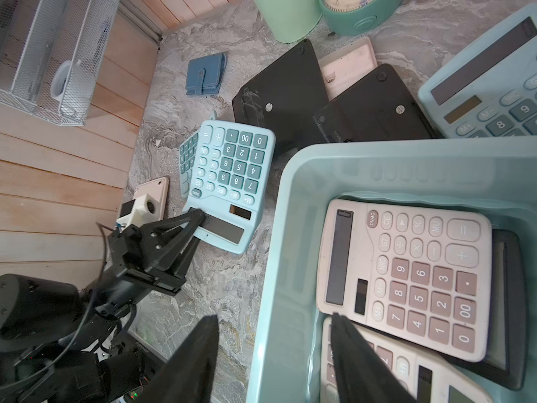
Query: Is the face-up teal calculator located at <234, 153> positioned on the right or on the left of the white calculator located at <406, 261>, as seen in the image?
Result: Left
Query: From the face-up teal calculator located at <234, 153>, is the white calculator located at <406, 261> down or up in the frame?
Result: Down
